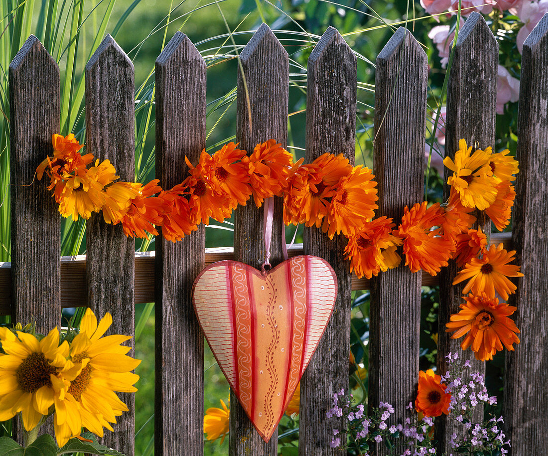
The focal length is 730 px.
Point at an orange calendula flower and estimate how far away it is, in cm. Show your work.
Location: (484, 325)
Edges: (454, 313), (519, 342)
Size in the image = √((519 − 454)² + (342 − 313)²) = 71 px
Physical size ≈ 7.5 cm
Distance from the camera = focal length × physical size / size in the image = 730 × 7.5 / 71 = 77.1 cm
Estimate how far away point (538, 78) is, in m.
0.79
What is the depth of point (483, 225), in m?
0.79
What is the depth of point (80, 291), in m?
0.72
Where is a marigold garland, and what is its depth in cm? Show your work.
Location: (309, 203)
Edges: (39, 177), (506, 223)
Size in the image = √((506 − 39)² + (223 − 177)²) = 469 px
Physical size ≈ 45.7 cm
Distance from the camera = focal length × physical size / size in the image = 730 × 45.7 / 469 = 71.1 cm
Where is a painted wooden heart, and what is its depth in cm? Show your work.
Location: (264, 328)
Edges: (261, 436), (273, 268)
Size in the image = √((273 − 261)² + (436 − 268)²) = 168 px
Physical size ≈ 16.6 cm
Distance from the camera = focal length × physical size / size in the image = 730 × 16.6 / 168 = 72.1 cm
